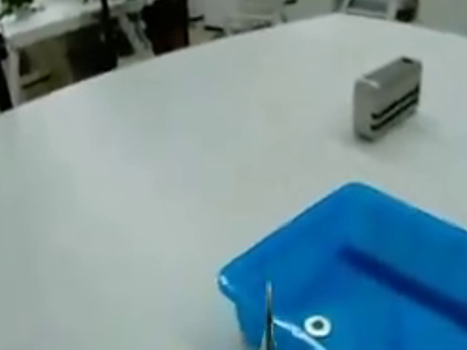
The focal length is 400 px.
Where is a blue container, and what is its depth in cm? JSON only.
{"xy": [447, 317], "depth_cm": 21.8}
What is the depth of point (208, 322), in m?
0.233
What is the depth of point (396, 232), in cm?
24.4
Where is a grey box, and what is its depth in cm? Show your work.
Location: (385, 95)
Endpoints: (387, 64), (387, 132)
Apparent size = 132 - 64 = 68 px
True size: about 7.5 cm
Distance from the camera = focal length * true size / apparent size = 400 * 7.5 / 68 = 44.1 cm
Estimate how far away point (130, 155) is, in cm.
42.3
